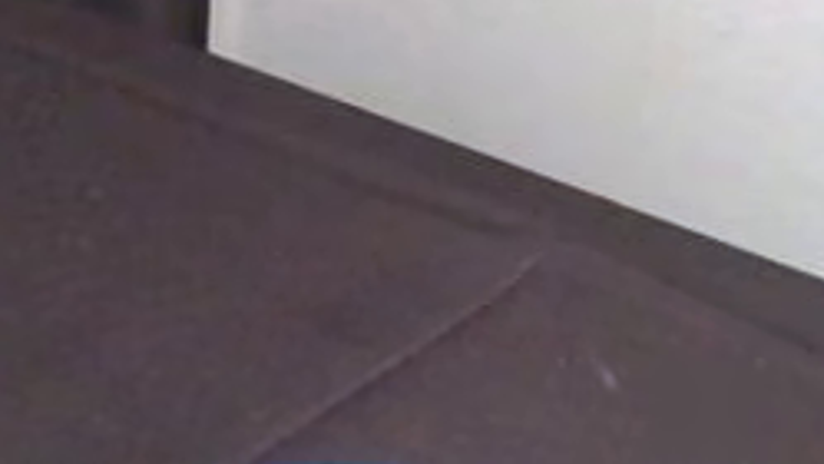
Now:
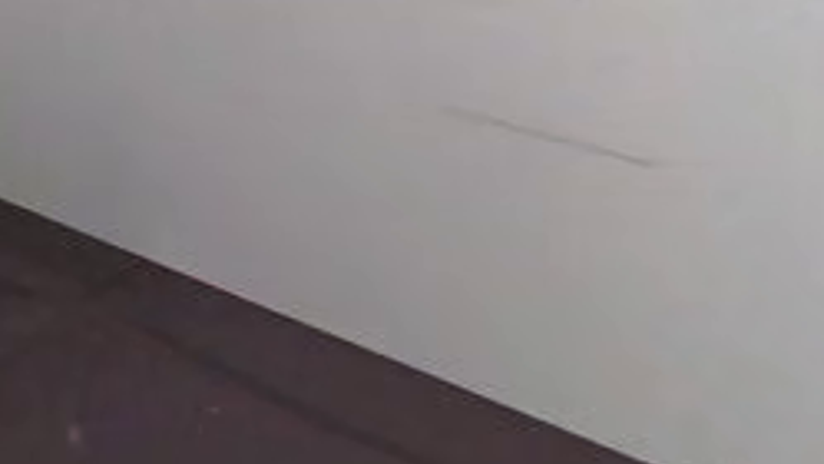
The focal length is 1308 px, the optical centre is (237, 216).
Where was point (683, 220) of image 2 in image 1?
out of view
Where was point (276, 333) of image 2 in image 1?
[798, 286]
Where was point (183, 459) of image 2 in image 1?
[737, 410]
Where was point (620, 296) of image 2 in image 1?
out of view
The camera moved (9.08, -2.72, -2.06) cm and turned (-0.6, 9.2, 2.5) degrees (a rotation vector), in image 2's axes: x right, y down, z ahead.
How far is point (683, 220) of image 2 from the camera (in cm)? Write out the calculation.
In image 1: out of view, so can't triangulate
Depth ~ 65.5 cm
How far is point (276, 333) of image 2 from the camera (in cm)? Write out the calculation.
In image 1: (798, 286)
Lens distortion: small
Without the rotation = (798, 286) rotated by (0.6, -9.2, -2.5) degrees = (565, 250)
Disparity in x = 565 - 276 = 289 px
Pixels from centre = 565 - 237 = 328 px
Depth = (focal length * move right - pixels from centre * move ahead) / disparity = (1308 * 9.08 - 328 * (-2.06)) / 289 = (11876.64 - (-675.68)) / 289 = 12552.32 / 289 = 43.4 cm
